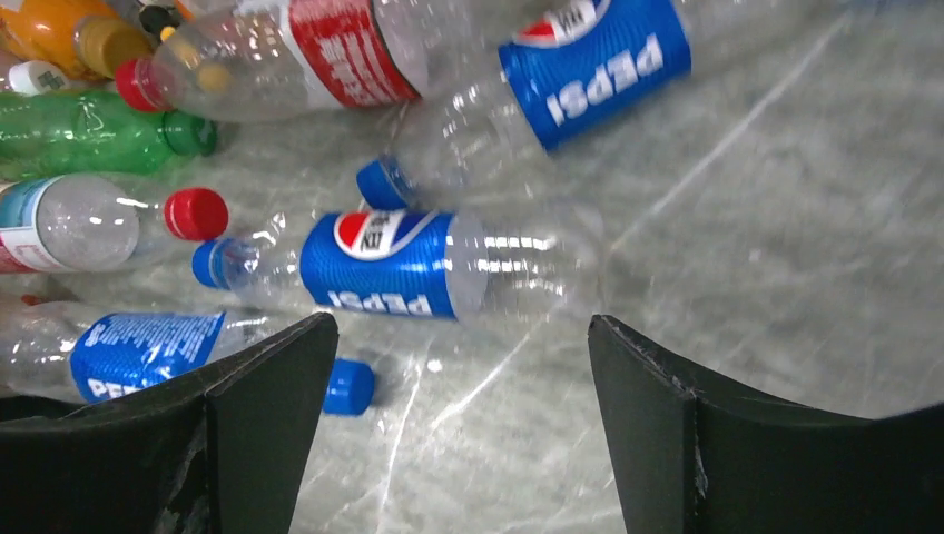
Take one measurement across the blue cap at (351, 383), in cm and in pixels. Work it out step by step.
True size ≈ 2.8 cm
Edge pixels: (343, 416), (358, 362)
Apparent size = √((358 − 343)² + (416 − 362)²) = 56 px
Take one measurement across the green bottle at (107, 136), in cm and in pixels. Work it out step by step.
True size ≈ 5.0 cm
Edge pixels: (106, 92), (109, 171)
Apparent size = √((109 − 106)² + (171 − 92)²) = 79 px
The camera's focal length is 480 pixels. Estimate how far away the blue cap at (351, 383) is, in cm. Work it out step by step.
Distance = focal length × true size ÷ apparent size = 480 × 2.8 ÷ 56 = 24.0 cm
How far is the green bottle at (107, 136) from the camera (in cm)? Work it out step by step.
Distance = focal length × true size ÷ apparent size = 480 × 5.0 ÷ 79 = 30.4 cm
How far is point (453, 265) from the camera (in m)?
0.21
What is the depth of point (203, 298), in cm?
32.1
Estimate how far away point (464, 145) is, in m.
0.24
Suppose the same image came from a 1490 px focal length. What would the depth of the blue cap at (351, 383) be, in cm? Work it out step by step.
Distance = focal length × true size ÷ apparent size = 1490 × 2.8 ÷ 56 = 74.5 cm
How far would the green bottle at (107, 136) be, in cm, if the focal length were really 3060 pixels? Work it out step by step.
Distance = focal length × true size ÷ apparent size = 3060 × 5.0 ÷ 79 = 193.7 cm
